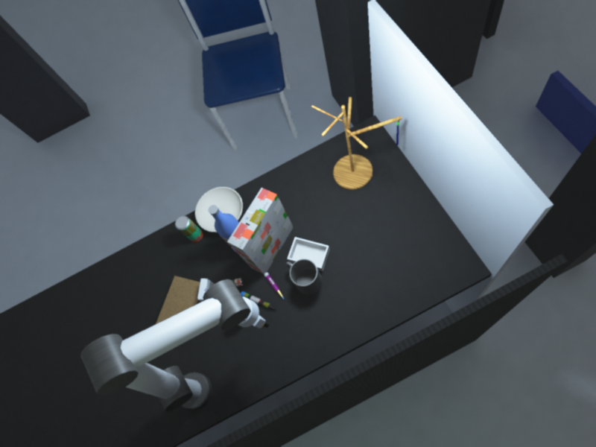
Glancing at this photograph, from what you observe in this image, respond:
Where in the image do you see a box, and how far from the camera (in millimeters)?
(261,231), 1396 millimeters

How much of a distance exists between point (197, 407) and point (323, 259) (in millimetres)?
617

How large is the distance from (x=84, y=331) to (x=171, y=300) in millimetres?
362

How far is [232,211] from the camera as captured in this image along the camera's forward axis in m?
1.689

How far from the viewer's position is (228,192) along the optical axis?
169.2 cm

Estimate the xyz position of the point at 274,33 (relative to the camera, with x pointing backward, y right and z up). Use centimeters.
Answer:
(-245.8, -12.9, 104.5)

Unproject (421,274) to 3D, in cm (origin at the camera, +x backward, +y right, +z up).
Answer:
(-147.0, 40.5, -16.8)

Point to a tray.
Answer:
(309,252)

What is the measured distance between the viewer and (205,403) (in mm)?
1427

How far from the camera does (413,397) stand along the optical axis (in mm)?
2045

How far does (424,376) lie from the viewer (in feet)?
6.795

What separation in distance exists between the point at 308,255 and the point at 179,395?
0.607 meters

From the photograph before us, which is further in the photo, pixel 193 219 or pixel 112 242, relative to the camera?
pixel 112 242

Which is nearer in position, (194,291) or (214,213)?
(214,213)

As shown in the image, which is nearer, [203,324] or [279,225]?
[203,324]

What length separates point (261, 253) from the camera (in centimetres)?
146.3

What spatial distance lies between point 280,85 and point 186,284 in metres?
1.225

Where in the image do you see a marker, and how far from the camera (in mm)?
[257,300], 1520 mm

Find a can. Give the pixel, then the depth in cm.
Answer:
(188, 229), 156.9 cm

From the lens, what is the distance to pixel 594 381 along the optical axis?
6.360ft

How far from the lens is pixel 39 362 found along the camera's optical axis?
160.0cm
